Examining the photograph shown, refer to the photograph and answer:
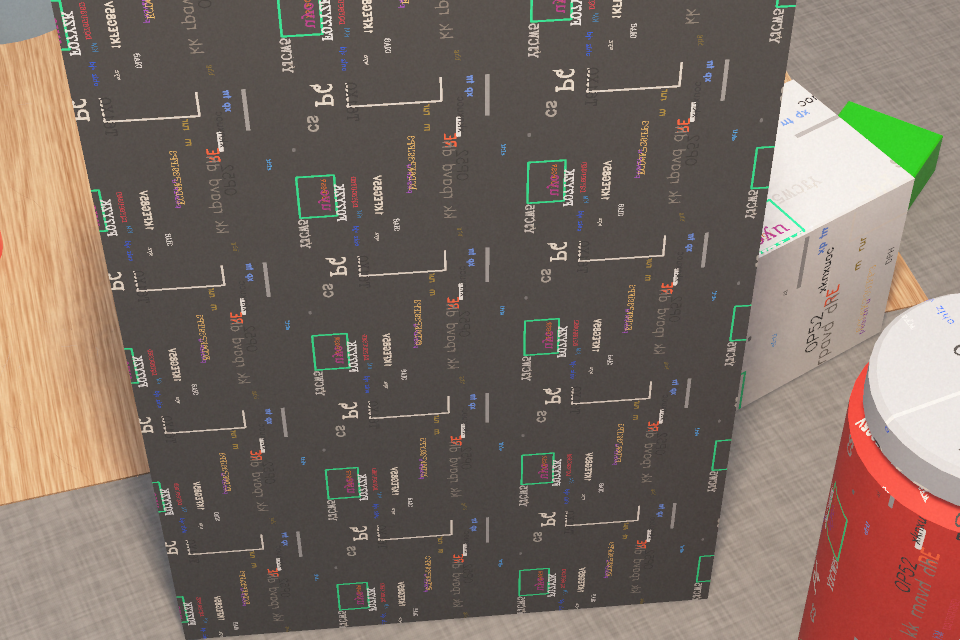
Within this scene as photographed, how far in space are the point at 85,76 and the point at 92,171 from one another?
0.032 meters

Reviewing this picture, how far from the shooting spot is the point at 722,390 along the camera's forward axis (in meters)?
0.574

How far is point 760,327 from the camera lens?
685 millimetres

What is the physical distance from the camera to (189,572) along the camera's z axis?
617mm

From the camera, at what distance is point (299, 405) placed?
0.561 metres

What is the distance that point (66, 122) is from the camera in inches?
32.71

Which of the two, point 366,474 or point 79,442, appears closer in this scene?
point 366,474

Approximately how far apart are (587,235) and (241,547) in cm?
17.0

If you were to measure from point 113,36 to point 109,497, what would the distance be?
10.74 inches

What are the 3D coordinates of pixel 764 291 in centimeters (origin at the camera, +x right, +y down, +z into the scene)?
(10.2, -1.0, 67.0)

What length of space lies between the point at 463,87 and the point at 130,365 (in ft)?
0.449

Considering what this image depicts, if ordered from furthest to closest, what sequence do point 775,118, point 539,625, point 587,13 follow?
1. point 539,625
2. point 775,118
3. point 587,13

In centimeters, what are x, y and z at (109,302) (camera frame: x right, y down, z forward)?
(-14.9, -0.7, 75.5)

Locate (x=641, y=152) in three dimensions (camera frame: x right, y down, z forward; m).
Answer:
(0.043, -0.045, 0.500)

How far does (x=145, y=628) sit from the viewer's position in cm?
64.9

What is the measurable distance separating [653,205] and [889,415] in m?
0.088

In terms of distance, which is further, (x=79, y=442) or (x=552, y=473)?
(x=79, y=442)

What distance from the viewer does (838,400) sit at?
0.720 meters

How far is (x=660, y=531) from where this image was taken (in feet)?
2.049

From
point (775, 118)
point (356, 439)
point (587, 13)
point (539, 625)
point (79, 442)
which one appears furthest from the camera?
point (79, 442)

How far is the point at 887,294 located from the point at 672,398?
183mm

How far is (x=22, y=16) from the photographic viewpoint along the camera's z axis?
33.80 inches
